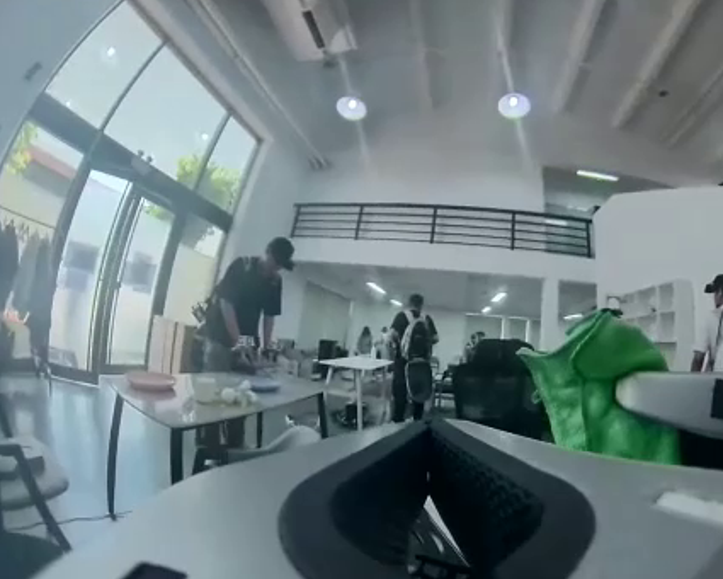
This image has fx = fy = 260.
In the depth comparison of the cloth at (601, 389) and pixel (603, 273), the closer one is the cloth at (601, 389).
The estimated depth of pixel (631, 97) from the camera is 2.50 meters.
Given pixel (422, 372) and pixel (286, 191), the farther one from the lens is pixel (286, 191).
By my estimate, pixel (244, 157) is 4.61 meters from the camera.
In the comparison between pixel (512, 225) and pixel (438, 176), the closer to the camera is pixel (512, 225).
The 3D distance between pixel (512, 225) and the cloth at (601, 389) comes to 4.78 meters.
